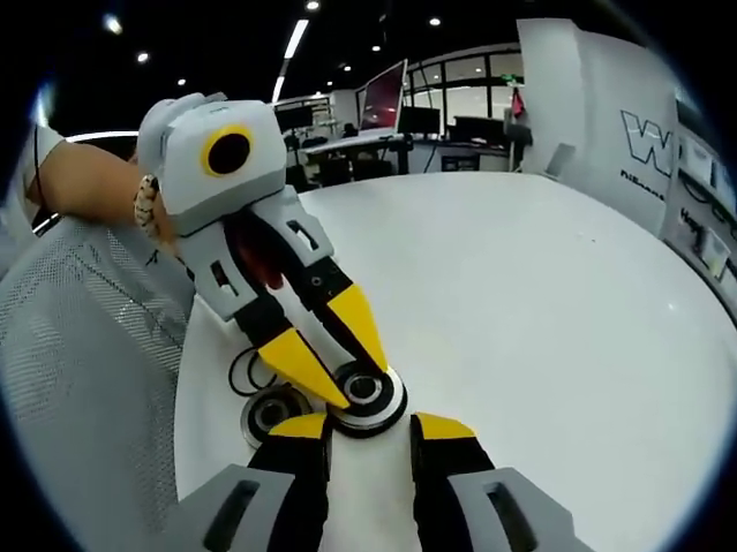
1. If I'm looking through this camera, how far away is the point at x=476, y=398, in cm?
Roughly 12.2 centimeters.
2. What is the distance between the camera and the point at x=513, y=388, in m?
About 0.121 meters.
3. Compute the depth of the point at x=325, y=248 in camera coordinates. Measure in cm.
Estimated at 13.6 centimeters.
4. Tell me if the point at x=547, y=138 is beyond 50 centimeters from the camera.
Yes
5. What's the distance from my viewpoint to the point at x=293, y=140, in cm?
Estimated at 275.7 centimeters.
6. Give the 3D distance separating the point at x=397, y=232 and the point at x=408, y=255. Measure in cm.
Roughly 6.2 centimeters.
